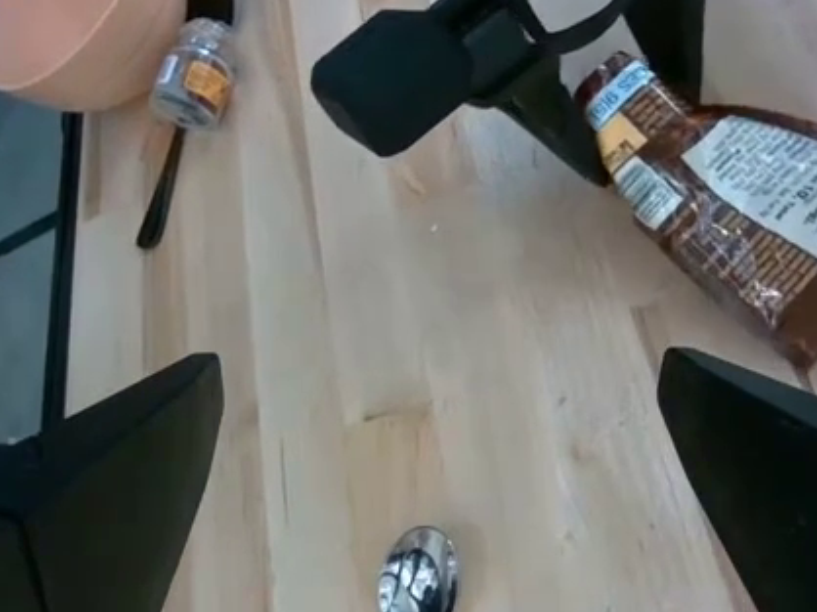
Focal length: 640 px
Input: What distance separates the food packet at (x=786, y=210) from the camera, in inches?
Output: 8.4 in
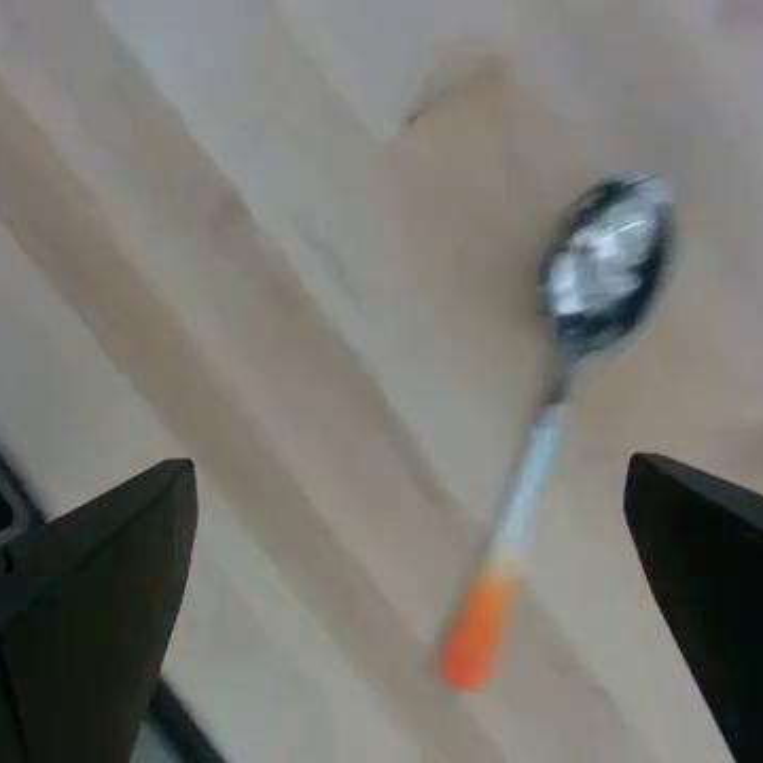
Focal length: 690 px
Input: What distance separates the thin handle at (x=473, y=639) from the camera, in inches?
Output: 9.1 in
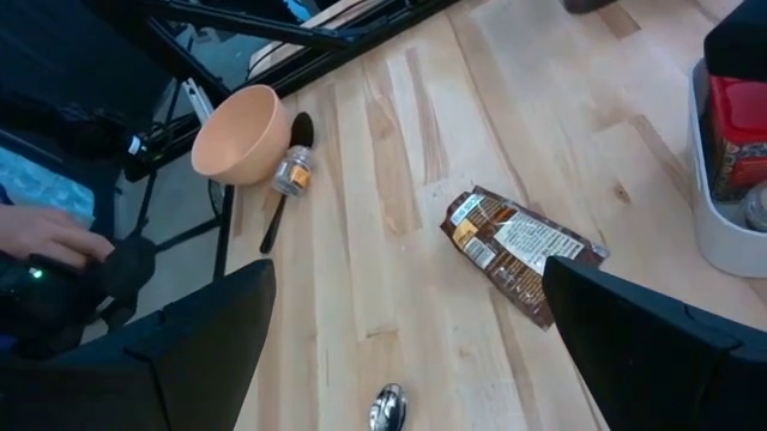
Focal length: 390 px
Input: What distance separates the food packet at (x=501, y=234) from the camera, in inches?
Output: 13.0 in
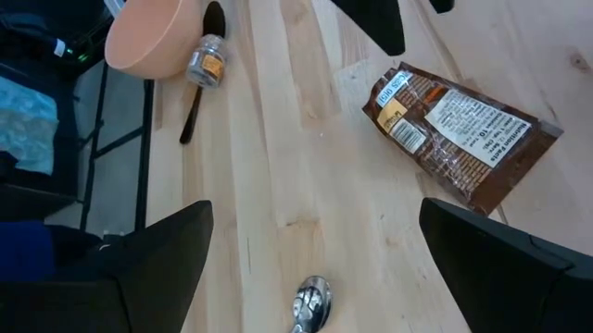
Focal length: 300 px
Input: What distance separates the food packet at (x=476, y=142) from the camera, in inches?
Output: 8.7 in
